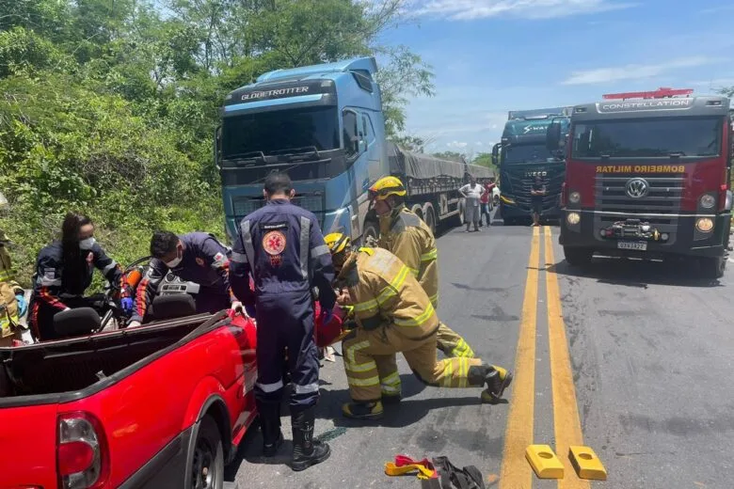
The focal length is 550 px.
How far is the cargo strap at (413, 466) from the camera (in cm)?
316.4
